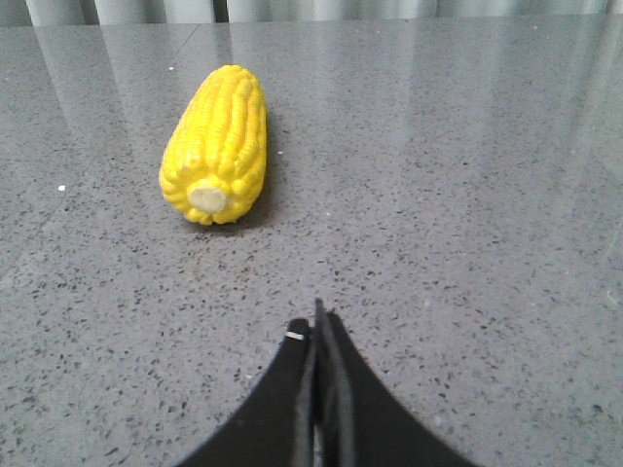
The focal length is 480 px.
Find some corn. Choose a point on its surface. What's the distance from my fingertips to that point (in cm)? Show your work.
Where the fingertips would meet: at (320, 353), depth ~ 11.7 cm
Corn: at (217, 144), depth ~ 22.6 cm
Forward = object depth - fingertip depth = 22.6 - 11.7 = 10.9 cm
Right of the fingertips ~ -4.6 cm
Down from the fingertips ~ -6.9 cm
Total distance = sqrt(forward**2 + right**2 + down**2) = sqrt(10.9**2 + (-4.6)**2 + (-6.9)**2) = 13.7 cm
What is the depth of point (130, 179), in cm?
29.0
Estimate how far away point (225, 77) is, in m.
0.30
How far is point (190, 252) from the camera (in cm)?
22.9
